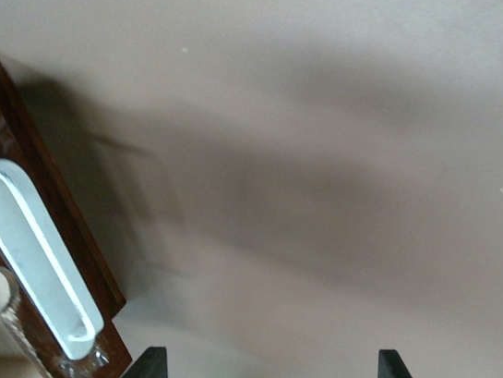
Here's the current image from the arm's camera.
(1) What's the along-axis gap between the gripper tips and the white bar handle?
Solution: 5.5 inches from the fingertips.
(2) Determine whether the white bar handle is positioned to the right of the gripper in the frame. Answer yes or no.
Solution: no
